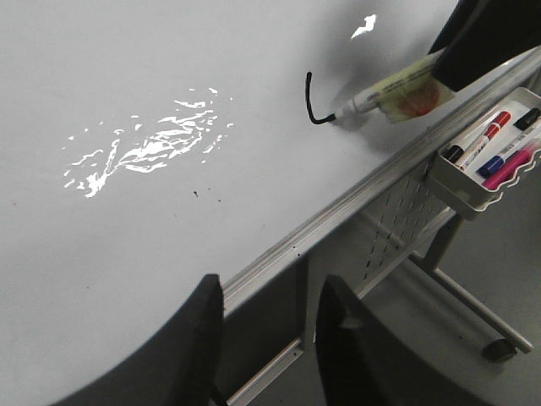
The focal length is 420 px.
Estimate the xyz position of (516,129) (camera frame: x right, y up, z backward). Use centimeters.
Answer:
(33.8, 7.8, -57.9)

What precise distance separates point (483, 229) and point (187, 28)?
4.073 feet

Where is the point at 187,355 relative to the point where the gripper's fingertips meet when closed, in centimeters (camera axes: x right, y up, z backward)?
(-1.4, 0.4, 4.3)

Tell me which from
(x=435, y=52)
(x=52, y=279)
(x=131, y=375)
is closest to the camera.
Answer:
(x=131, y=375)

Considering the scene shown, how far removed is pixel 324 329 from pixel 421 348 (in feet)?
3.629

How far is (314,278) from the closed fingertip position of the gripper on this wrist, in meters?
0.387

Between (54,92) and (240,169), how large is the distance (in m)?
0.115

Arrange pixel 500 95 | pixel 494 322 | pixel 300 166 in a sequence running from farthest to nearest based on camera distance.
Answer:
pixel 494 322 > pixel 500 95 > pixel 300 166

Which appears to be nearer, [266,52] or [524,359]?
[266,52]

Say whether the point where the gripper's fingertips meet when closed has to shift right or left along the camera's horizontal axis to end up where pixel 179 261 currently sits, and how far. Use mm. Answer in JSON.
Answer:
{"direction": "left", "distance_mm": 57}

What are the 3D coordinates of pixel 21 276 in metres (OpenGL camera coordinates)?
(-0.130, -0.047, -0.219)

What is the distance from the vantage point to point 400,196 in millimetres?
544

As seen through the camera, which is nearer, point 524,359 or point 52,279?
point 52,279

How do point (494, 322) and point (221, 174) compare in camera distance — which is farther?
point (494, 322)

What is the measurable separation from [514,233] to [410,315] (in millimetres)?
422

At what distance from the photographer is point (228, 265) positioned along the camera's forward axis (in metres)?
0.279

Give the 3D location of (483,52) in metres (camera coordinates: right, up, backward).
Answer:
(0.124, 0.078, -0.246)

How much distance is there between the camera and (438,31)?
1.165 feet

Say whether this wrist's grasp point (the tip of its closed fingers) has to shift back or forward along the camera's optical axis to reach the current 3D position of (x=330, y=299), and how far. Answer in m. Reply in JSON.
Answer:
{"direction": "back", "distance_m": 0.019}

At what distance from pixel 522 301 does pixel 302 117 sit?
1.113m

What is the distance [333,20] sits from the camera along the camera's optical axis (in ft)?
0.998

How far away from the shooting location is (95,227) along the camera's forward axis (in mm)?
235

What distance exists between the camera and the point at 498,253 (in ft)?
3.979

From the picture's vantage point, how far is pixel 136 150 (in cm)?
24.3

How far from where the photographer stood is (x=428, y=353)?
106.4cm

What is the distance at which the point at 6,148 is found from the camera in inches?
8.39

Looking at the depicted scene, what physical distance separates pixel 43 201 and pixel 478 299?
1177 millimetres
